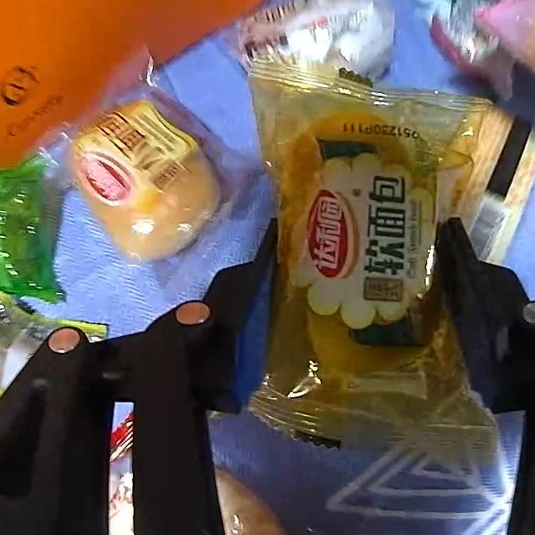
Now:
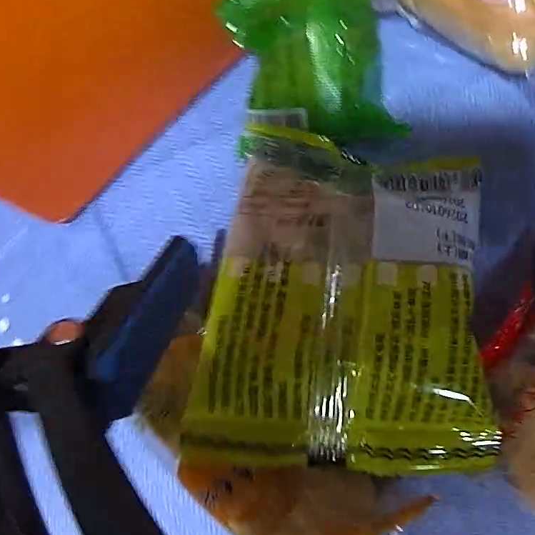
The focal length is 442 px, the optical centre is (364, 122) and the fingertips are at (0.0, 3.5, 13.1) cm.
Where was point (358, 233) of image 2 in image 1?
out of view
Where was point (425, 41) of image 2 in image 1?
[90, 217]
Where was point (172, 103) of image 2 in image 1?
out of view
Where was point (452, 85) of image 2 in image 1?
[100, 261]
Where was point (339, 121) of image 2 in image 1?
[8, 282]
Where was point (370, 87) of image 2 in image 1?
[48, 251]
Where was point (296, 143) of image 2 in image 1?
out of view
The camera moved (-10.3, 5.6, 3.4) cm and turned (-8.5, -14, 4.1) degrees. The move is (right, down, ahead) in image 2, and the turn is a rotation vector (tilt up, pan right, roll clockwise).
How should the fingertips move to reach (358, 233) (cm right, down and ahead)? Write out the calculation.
Match in image 1: out of view, so can't triangulate
Depth: about 11.4 cm
Right of the camera = (x - centre x) * depth / focal length = (358 - 364) * 11.4 / 442 = -0.2 cm
Down from the camera = (y - centre y) * depth / focal length = (233 - 122) * 11.4 / 442 = 2.9 cm
Offset = (right, down, depth) - fingertips = (-0.2, 2.9, 11.4) - (0.0, 3.5, 13.1) = (-0.2, -0.6, -1.7) cm
Between the fingers? yes
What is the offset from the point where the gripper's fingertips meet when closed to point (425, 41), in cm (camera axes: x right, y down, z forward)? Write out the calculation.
Match in image 1: (90, 217)
Lens distortion: too large to triangulate
Depth: about 17.3 cm
Right of the camera = (x - centre x) * depth / focal length = (425 - 364) * 17.3 / 442 = 2.4 cm
Down from the camera = (y - centre y) * depth / focal length = (41 - 122) * 17.3 / 442 = -3.2 cm
Offset = (right, down, depth) - fingertips = (2.4, -3.2, 17.3) - (0.0, 3.5, 13.1) = (2.4, -6.7, 4.2) cm
Between the fingers? no
